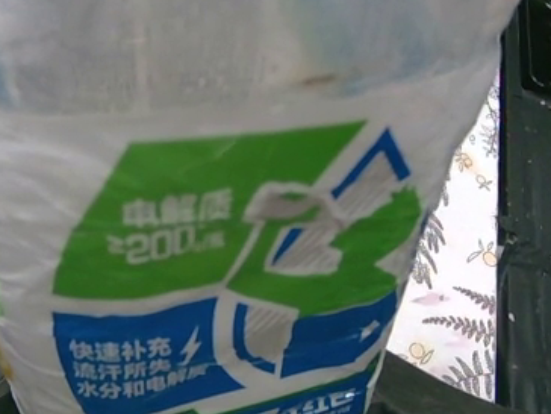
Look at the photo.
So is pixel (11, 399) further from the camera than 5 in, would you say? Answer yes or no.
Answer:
no
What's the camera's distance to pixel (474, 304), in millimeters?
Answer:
304 mm
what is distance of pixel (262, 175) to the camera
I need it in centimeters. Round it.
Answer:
5 cm
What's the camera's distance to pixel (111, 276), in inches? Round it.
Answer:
2 in
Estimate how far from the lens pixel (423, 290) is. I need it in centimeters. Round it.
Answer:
30 cm
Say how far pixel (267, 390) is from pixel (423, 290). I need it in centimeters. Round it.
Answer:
25 cm
